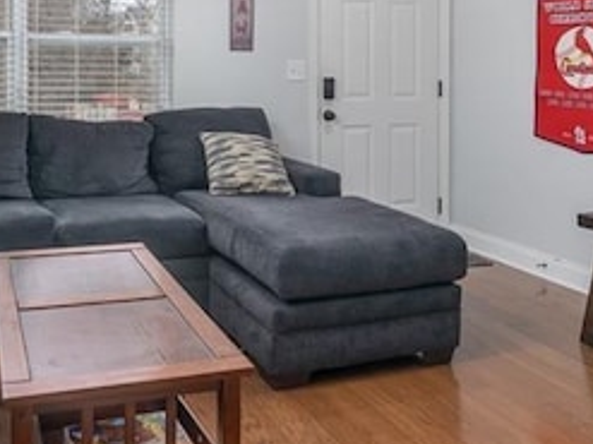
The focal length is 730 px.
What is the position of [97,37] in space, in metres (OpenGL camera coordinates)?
(-1.15, 1.06, -4.02)

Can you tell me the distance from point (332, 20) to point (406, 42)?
0.56 metres

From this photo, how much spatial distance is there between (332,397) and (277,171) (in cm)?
138

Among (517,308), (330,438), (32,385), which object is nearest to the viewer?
(32,385)

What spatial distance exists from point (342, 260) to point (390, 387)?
0.52 meters

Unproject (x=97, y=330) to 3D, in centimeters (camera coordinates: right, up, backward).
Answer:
(-53, -28, -196)

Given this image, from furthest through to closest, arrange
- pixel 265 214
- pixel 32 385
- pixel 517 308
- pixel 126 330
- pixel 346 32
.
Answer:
pixel 346 32 → pixel 517 308 → pixel 265 214 → pixel 126 330 → pixel 32 385

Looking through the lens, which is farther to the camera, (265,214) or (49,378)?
(265,214)

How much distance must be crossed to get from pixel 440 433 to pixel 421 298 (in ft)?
1.91

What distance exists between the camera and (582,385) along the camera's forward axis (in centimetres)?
305

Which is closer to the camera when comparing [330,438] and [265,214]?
[330,438]

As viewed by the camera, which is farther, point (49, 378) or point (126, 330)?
point (126, 330)

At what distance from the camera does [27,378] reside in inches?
65.2

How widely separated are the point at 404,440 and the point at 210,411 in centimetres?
67

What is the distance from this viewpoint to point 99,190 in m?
3.74

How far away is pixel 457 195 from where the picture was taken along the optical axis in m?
5.13

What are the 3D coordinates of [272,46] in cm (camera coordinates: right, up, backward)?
(-16, 110, -448)

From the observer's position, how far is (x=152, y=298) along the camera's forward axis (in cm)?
223

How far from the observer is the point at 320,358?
9.53 feet

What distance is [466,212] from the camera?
5059 mm

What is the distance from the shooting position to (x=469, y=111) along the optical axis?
4925 millimetres

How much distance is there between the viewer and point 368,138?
4851mm

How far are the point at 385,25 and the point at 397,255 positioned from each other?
2302 millimetres
